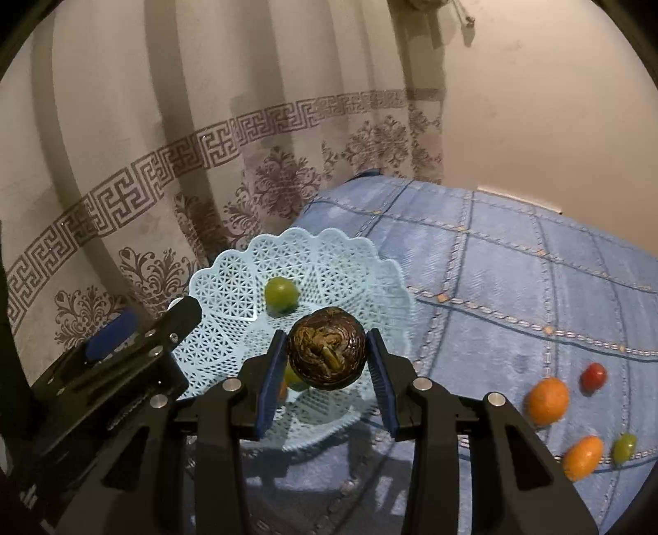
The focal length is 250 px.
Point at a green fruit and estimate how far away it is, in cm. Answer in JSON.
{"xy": [282, 294], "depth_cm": 24.4}
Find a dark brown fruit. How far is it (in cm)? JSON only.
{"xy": [327, 340], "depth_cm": 10.6}
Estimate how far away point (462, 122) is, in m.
0.78
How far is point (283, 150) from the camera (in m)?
0.38
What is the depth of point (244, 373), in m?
0.09
